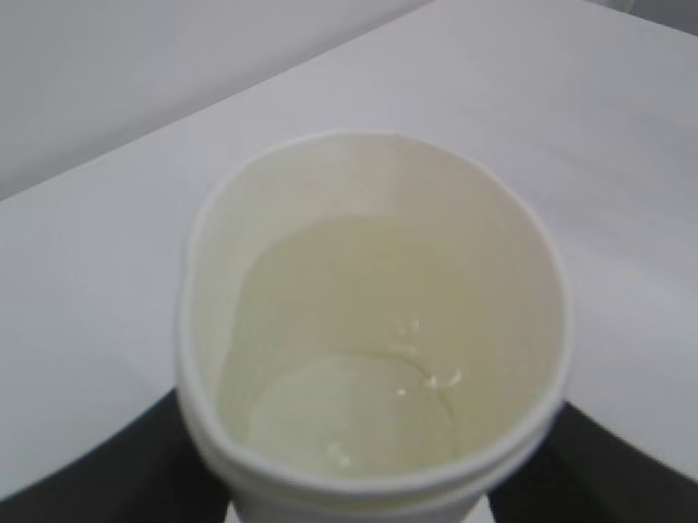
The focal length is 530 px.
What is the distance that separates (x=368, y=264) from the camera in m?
0.133

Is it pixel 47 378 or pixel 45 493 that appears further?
pixel 47 378

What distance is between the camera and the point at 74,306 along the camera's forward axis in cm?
32.4

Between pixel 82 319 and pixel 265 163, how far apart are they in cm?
25.9

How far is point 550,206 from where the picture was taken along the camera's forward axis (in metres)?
0.428

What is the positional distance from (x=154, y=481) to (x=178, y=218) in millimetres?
335

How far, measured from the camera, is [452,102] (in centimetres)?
53.5

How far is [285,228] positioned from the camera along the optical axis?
120 mm

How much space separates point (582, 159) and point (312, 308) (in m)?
0.417

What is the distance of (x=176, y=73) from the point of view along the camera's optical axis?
458mm

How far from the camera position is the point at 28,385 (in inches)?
11.24

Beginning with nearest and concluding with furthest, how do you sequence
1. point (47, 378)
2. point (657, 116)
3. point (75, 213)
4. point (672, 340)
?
point (47, 378) < point (672, 340) < point (75, 213) < point (657, 116)

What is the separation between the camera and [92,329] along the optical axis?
31.4 cm

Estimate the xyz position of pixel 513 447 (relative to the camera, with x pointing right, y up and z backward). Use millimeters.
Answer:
(29, -36, -95)

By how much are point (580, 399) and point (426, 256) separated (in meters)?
0.225

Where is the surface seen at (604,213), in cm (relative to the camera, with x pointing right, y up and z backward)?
(20.2, 2.4, -42.7)

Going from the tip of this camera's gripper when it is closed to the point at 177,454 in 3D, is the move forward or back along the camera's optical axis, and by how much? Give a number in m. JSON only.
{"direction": "back", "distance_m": 0.044}

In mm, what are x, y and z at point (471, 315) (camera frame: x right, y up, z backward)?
(28, -16, -122)

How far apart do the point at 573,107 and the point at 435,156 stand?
496 mm

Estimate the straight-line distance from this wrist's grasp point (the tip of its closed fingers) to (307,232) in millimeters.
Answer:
37

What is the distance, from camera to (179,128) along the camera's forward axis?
0.467m

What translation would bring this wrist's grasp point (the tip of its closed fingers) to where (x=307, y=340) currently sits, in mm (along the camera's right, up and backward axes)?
(-13, 6, -20)

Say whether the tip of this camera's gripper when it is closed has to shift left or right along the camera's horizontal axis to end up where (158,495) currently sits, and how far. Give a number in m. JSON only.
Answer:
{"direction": "left", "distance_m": 0.026}

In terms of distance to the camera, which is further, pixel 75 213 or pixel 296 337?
pixel 75 213

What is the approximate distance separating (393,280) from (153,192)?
0.316m

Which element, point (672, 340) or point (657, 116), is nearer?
point (672, 340)

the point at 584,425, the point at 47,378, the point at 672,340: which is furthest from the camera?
the point at 672,340
